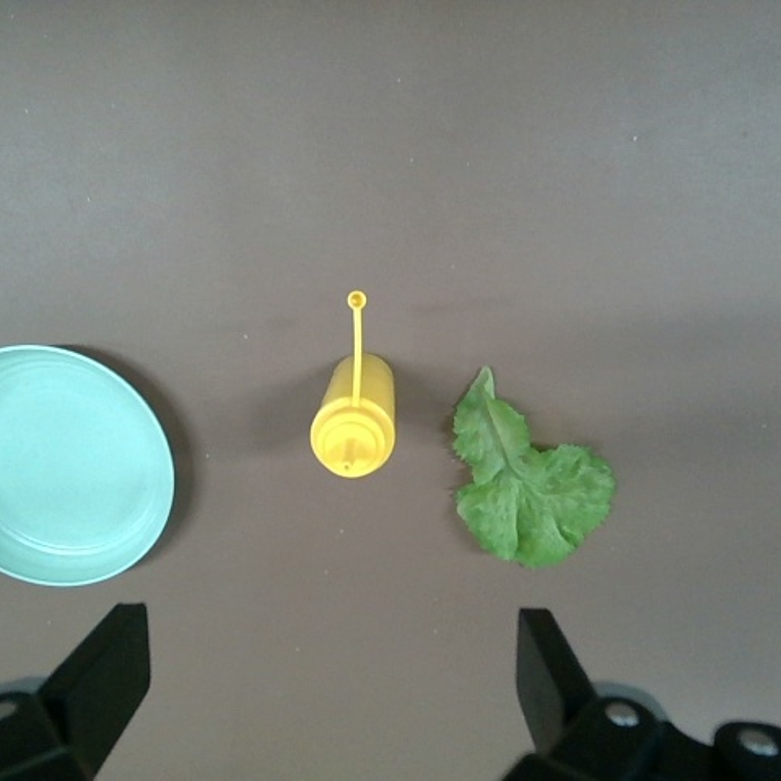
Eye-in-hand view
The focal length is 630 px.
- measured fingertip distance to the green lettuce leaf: 361 millimetres.
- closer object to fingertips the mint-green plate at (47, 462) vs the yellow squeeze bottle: The yellow squeeze bottle.
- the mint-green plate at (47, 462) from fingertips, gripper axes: 252 millimetres left; 35 millimetres down; 339 millimetres forward.
